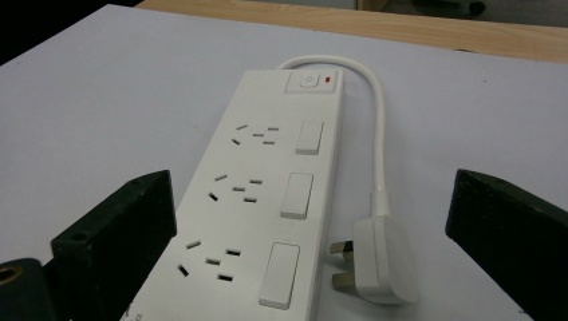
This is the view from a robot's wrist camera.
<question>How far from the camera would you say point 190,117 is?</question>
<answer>Close to 26.4 centimeters.</answer>
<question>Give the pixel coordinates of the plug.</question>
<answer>383,260</answer>
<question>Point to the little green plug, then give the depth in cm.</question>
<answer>There isn't a little green plug in this view.</answer>
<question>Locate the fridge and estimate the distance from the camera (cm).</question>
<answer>This image doesn't seem to have a fridge in it.</answer>
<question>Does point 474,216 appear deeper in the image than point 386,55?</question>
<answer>No</answer>
